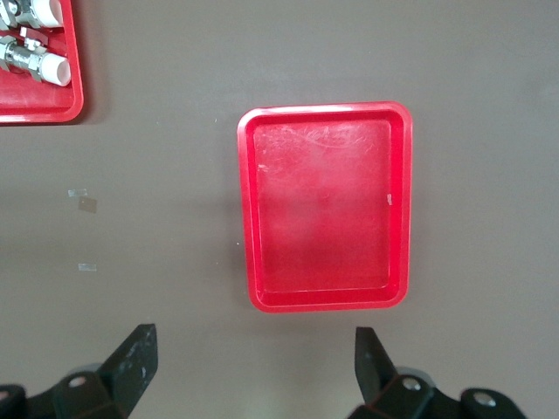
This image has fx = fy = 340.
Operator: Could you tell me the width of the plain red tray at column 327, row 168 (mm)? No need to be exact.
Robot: approx. 261 mm
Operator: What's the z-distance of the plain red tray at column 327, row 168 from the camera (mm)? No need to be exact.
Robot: approx. 544 mm
